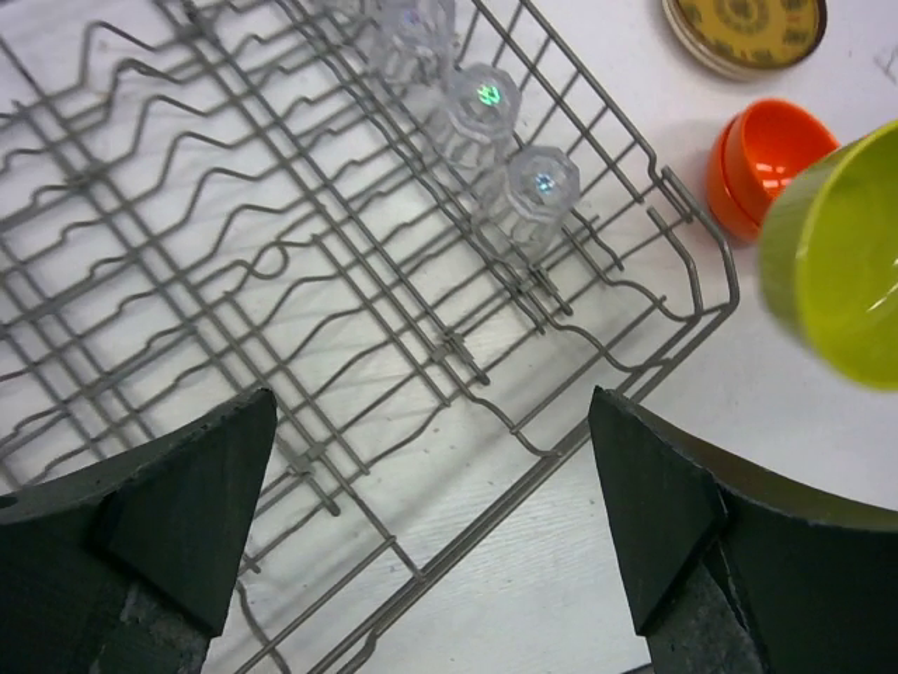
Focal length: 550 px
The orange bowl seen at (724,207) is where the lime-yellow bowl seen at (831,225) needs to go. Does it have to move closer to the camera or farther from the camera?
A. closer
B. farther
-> B
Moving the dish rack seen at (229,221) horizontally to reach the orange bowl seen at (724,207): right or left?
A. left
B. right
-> B
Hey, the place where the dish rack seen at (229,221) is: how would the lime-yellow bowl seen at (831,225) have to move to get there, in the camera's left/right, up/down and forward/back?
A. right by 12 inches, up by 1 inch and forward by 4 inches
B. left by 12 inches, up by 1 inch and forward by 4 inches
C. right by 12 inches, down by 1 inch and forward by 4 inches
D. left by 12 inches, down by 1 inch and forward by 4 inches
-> B
